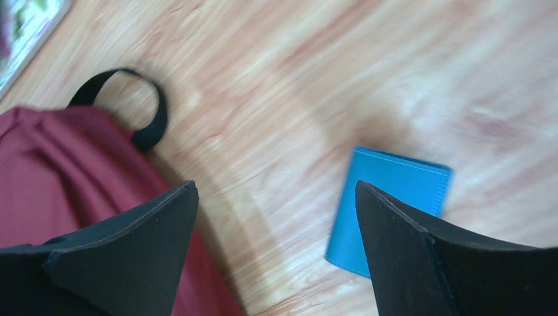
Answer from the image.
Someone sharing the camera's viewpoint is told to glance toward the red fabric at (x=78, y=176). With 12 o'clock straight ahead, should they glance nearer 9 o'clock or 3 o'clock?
9 o'clock.
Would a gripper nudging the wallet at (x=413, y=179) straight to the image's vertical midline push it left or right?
Left.
